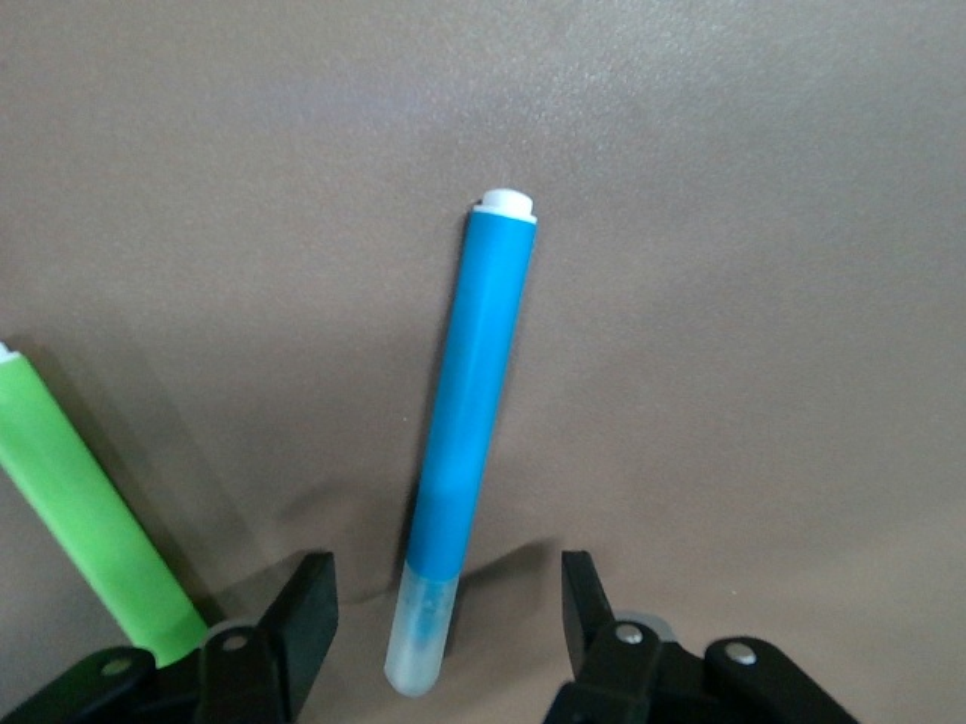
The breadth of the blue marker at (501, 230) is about 1.5 cm.
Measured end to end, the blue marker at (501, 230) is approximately 13.2 cm.
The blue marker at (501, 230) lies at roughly 13.2 cm from the camera.
